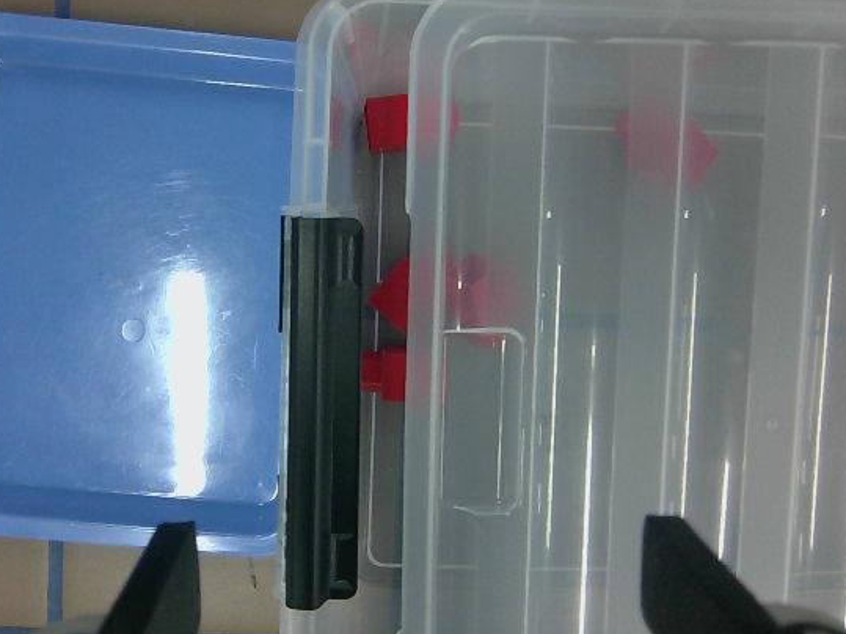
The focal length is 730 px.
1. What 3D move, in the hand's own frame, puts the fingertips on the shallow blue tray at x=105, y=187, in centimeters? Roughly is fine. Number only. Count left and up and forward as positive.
18, 8, 33
